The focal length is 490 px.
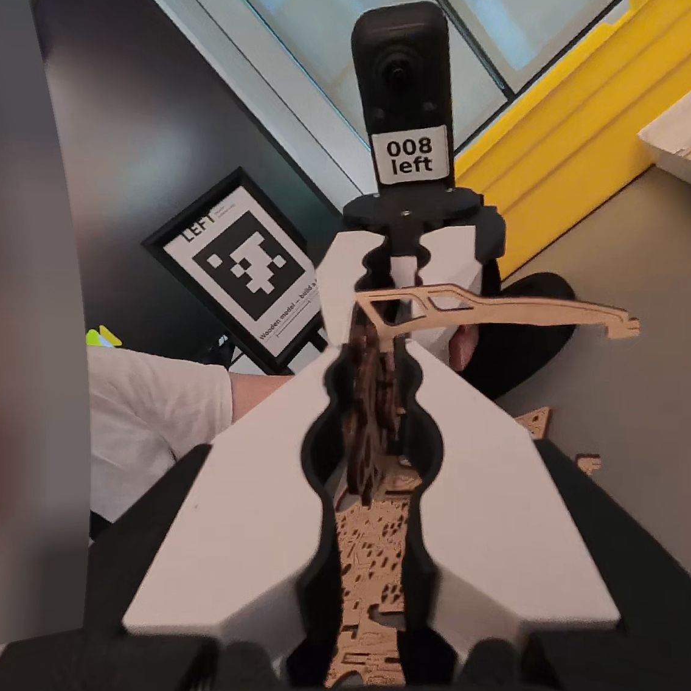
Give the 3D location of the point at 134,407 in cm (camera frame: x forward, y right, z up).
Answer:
(45.3, -18.9, -6.0)

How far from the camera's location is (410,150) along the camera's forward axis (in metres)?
0.270

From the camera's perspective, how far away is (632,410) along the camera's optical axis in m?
0.200

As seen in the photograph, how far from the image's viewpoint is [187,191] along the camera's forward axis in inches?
61.23

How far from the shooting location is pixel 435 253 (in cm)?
21.0

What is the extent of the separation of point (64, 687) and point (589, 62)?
46.2 centimetres

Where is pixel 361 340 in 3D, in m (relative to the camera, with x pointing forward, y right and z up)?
(0.144, 0.005, 0.000)

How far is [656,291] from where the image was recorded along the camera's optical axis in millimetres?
258

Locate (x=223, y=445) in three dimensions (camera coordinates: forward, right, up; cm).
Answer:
(9.4, -2.3, -2.0)

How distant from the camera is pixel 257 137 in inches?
57.13

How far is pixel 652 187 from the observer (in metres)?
0.373

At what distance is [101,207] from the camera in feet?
5.397

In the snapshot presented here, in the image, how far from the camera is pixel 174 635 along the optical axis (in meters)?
0.061
